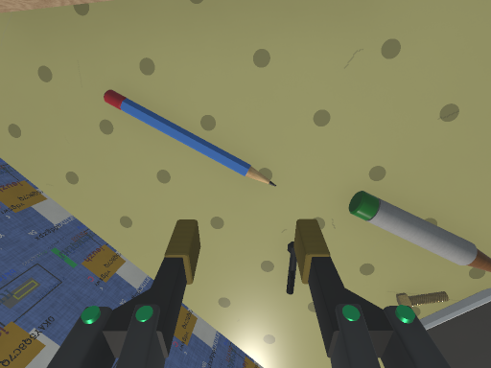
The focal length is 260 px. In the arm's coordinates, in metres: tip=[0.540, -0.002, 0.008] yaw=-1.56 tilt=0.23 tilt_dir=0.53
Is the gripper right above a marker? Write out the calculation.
Marker: at (417, 231)
Going straight down, the gripper lands at: (255, 196)
Gap right in the image ≈ 0.090 m
Gap up in the image ≈ -0.011 m
Image right, in the arm's axes = (cos(yaw), sin(yaw)) = (cos(-1.56), sin(-1.56)) = (0.011, -1.000)
Image up, in the arm's axes = (-sin(yaw), cos(yaw)) = (1.000, 0.011)
Move = gap right * image right + gap up * image up = 0.090 * (0.011, -1.000) + (-0.011) * (1.000, 0.011) = (-0.010, -0.090) m
Goal = tip + move = (0.540, -0.002) + (-0.010, -0.090) = (0.530, -0.092) m
Length of the move = sqrt((-0.010)^2 + (-0.090)^2) = 0.091 m
Lined up (within 0.02 m)? 0.091 >= 0.02, so no
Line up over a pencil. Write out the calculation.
Pencil: at (183, 135)
Going straight down, the gripper lands at: (255, 196)
Gap right in the image ≈ -0.041 m
Gap up in the image ≈ 0.037 m
Image right, in the arm's axes = (cos(yaw), sin(yaw)) = (cos(-1.56), sin(-1.56)) = (0.011, -1.000)
Image up, in the arm's axes = (-sin(yaw), cos(yaw)) = (1.000, 0.011)
Move = gap right * image right + gap up * image up = -0.041 * (0.011, -1.000) + 0.037 * (1.000, 0.011) = (0.037, 0.041) m
Goal = tip + move = (0.540, -0.002) + (0.037, 0.041) = (0.577, 0.039) m
Length of the move = sqrt(0.037^2 + 0.041^2) = 0.055 m
Lined up before the move (within 0.02 m)? 0.055 >= 0.02, so no
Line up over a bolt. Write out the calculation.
Bolt: at (292, 268)
Going straight down, the gripper lands at: (255, 196)
Gap right in the image ≈ 0.024 m
Gap up in the image ≈ -0.047 m
Image right, in the arm's axes = (cos(yaw), sin(yaw)) = (cos(-1.56), sin(-1.56)) = (0.011, -1.000)
Image up, in the arm's axes = (-sin(yaw), cos(yaw)) = (1.000, 0.011)
Move = gap right * image right + gap up * image up = 0.024 * (0.011, -1.000) + (-0.047) * (1.000, 0.011) = (-0.047, -0.025) m
Goal = tip + move = (0.540, -0.002) + (-0.047, -0.025) = (0.493, -0.027) m
Length of the move = sqrt((-0.047)^2 + (-0.025)^2) = 0.053 m
Lined up before the move (within 0.02 m)? 0.053 >= 0.02, so no
